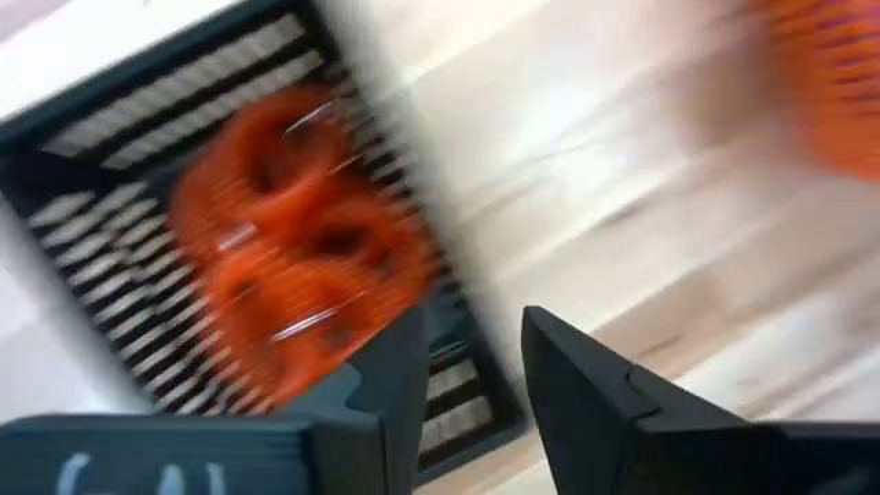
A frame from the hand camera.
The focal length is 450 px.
Prompt: How far to the side of the end effector does the orange-red spring keychain @ (310, 255) lie? [mm] Roughly is fine. Don't use digits.
Response: Fifty-eight millimetres to the left.

Prompt: Give the horizontal offset in the image from the fingertips to the black basket @ (99, 149). [mm] Roughly is fine. Don't use digits.
Response: One hundred twenty-four millimetres to the left.

Prompt: Estimate how far from the lens the orange-red spring keychain @ (310, 255) is. [mm] Roughly is fine. Don't use digits.
Response: One hundred fifty-nine millimetres.

Prompt: Compute the up-down displacement of the black basket @ (99, 149) from the gripper's pointing axis in the gripper's own frame. [mm] Roughly is fine. Don't use digits.
Response: Thirty-eight millimetres up.

Prompt: If the end effector travels 21 millimetres straight along where it's pointed, does it stop short of the black basket @ (99, 149)? Reply YES or NO.
Response: YES.

